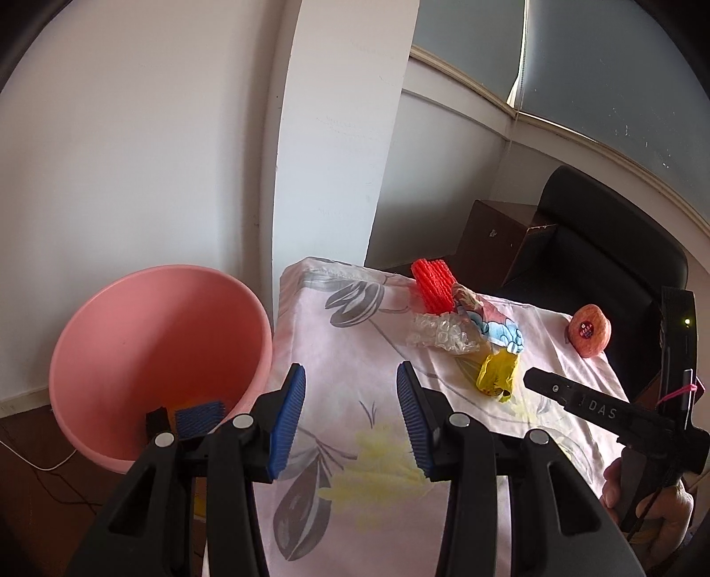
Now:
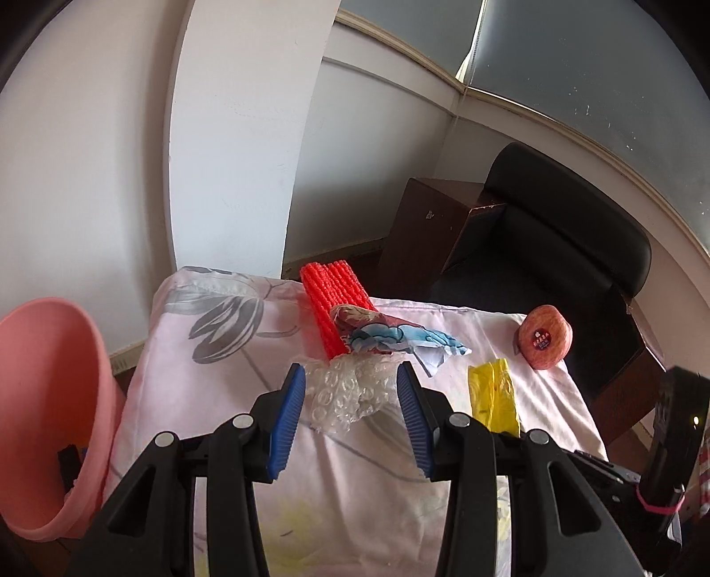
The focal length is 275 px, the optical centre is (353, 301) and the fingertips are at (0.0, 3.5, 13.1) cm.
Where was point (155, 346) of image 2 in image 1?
[300, 311]
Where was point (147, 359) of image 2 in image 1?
[295, 319]
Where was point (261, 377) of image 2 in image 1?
[388, 340]
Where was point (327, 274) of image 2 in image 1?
[432, 268]
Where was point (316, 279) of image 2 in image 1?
[425, 270]
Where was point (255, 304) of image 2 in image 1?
[377, 287]
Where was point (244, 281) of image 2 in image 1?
[364, 271]
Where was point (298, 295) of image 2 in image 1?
[409, 284]
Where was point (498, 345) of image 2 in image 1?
[553, 334]
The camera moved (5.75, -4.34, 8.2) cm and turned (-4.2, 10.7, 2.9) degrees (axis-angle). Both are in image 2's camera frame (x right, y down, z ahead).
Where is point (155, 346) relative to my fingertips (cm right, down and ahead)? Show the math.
In image 1: (300, 311)
Lens distortion: too large to triangulate
Estimated depth ≈ 18.1 cm
Right of the camera ≈ -16.3 cm
Down from the camera ≈ 3.7 cm
From the fingertips = (right, down, depth) − fingertips = (-16.3, 3.7, 18.1) − (0.0, 3.5, 13.1) = (-16.3, 0.2, 5.0) cm
Between the fingers? no
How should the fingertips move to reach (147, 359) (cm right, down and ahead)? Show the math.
In image 1: (295, 319)
Lens distortion: too large to triangulate
Estimated depth ≈ 17.0 cm
Right of the camera ≈ -16.4 cm
Down from the camera ≈ 4.6 cm
From the fingertips = (right, down, depth) − fingertips = (-16.4, 4.6, 17.0) − (0.0, 3.5, 13.1) = (-16.4, 1.1, 3.9) cm
Between the fingers? no
